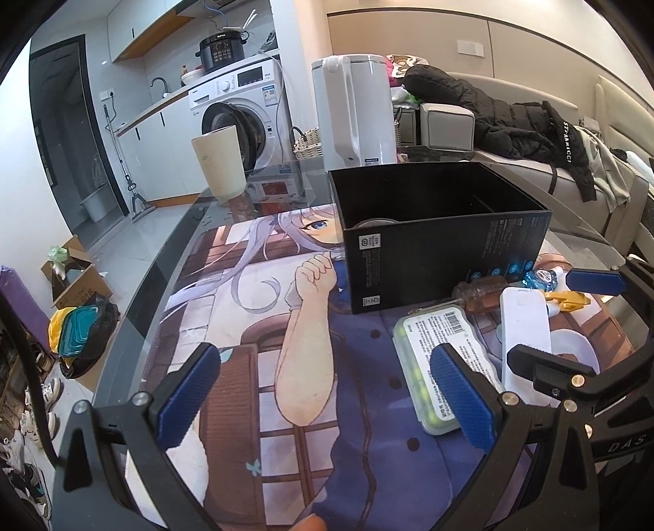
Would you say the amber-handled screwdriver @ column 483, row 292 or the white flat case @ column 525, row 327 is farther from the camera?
amber-handled screwdriver

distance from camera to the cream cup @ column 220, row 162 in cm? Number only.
38.0

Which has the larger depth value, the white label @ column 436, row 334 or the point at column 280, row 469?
white label @ column 436, row 334

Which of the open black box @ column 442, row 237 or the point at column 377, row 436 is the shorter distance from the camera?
point at column 377, row 436

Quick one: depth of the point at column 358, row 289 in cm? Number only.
17.0

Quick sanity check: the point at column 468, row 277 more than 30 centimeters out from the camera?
No.

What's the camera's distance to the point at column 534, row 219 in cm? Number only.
14.2

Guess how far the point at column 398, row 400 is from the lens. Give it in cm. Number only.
13.0

